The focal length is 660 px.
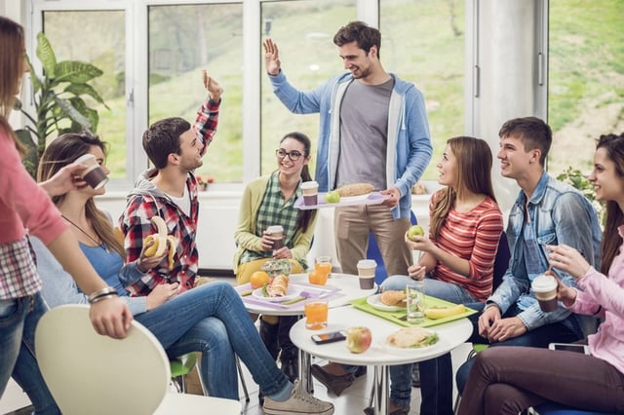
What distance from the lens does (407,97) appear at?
135 inches

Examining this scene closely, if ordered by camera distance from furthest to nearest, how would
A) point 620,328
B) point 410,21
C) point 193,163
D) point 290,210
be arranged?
point 410,21 > point 290,210 > point 193,163 > point 620,328

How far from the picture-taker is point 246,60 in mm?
5602

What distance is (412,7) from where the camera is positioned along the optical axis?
5262 millimetres

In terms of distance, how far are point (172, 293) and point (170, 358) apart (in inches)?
9.4

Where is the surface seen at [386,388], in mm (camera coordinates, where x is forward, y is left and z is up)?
(2109, -238, -578)

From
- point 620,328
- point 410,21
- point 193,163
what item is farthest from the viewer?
point 410,21

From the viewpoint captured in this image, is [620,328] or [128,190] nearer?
[620,328]

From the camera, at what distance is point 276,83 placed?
143 inches

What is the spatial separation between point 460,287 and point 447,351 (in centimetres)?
84

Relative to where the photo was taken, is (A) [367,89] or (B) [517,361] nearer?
(B) [517,361]

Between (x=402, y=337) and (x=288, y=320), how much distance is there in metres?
1.30

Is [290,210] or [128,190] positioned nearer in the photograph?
[290,210]

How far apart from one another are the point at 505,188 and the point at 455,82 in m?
0.98

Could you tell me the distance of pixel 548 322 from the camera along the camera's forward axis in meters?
2.29

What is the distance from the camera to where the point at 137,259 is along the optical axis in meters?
2.40

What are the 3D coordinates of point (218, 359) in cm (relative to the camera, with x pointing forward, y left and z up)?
(218, 31, -50)

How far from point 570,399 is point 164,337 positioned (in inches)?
48.6

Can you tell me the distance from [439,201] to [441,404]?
0.88 metres

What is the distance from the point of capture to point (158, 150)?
9.05 feet

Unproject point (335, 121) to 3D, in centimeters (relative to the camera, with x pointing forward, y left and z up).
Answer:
(348, -13, 46)

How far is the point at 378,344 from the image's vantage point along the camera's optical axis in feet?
6.51

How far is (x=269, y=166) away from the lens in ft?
18.9
